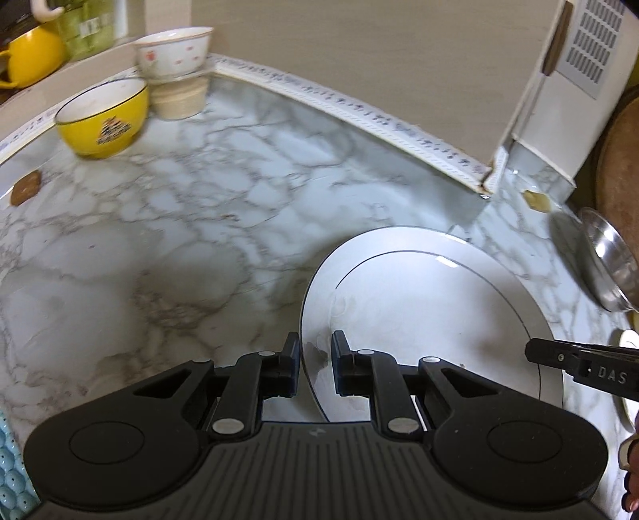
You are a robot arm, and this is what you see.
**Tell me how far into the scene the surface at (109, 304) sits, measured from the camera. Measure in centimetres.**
Around 19.9 centimeters

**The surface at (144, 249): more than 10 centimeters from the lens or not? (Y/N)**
Y

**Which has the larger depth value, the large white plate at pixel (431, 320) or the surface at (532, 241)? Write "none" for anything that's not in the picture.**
The surface at (532, 241)

